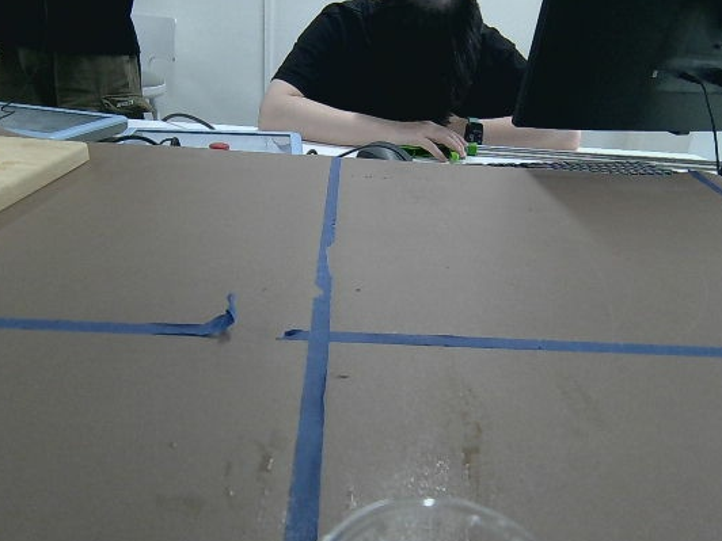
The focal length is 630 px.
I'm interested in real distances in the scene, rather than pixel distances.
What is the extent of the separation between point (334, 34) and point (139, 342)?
112.3 cm

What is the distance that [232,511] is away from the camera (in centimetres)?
20.8

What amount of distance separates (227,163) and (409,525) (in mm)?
488

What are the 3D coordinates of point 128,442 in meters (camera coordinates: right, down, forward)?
(-0.088, 0.065, 0.237)

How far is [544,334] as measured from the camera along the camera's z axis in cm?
33.9

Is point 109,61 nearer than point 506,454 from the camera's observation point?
No

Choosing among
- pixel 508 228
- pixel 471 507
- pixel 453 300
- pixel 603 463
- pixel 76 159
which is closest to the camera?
pixel 471 507

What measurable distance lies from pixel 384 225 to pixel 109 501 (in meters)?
0.316

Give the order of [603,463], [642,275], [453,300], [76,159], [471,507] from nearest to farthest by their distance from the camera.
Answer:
[471,507] → [603,463] → [453,300] → [642,275] → [76,159]

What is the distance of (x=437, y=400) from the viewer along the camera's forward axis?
0.899 ft

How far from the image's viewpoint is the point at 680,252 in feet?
1.556

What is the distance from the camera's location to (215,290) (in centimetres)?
36.3

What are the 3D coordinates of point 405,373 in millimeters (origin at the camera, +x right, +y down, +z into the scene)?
(21, 49, 294)

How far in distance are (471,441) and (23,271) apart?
0.277 metres

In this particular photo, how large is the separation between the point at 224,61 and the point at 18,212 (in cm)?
215.7

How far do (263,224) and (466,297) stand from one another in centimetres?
17.4

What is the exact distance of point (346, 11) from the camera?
4.320 feet

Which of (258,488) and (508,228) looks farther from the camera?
(508,228)

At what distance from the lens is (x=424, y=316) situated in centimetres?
34.9

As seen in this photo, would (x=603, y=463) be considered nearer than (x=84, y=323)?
Yes

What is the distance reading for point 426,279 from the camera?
1.303 ft

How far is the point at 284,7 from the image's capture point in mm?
2386

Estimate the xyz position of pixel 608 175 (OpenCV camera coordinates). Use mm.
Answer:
(275, -105, 693)
